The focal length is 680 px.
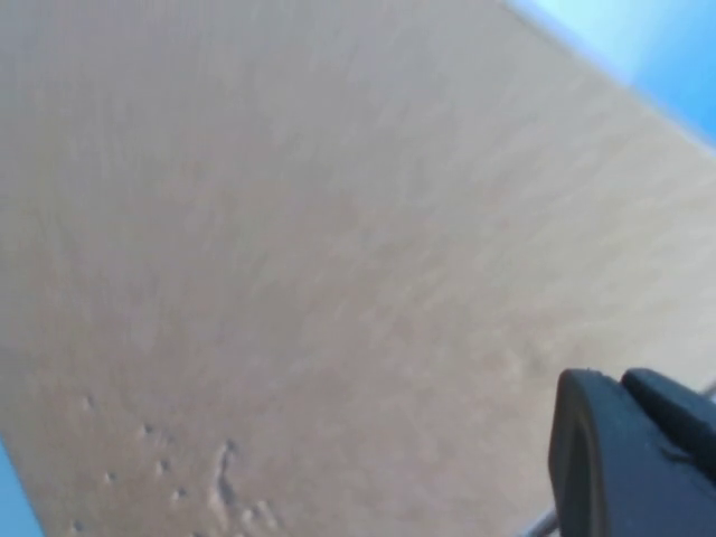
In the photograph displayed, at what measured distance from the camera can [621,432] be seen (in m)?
0.093

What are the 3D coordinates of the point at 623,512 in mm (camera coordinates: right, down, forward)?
(28, 26, 74)

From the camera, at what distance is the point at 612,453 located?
0.286 ft

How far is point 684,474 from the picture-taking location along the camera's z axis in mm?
83

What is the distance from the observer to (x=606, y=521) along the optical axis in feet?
0.238

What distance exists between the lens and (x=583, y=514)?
0.099 m

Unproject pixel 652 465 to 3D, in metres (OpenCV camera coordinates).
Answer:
(0.036, 0.023, 0.084)

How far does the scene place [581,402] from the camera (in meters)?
0.103

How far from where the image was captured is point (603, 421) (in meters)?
0.095

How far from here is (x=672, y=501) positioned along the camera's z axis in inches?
3.00

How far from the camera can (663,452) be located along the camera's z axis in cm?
8.8

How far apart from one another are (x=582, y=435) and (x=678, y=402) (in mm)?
16

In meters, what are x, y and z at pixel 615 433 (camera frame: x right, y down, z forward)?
(0.034, 0.021, 0.092)
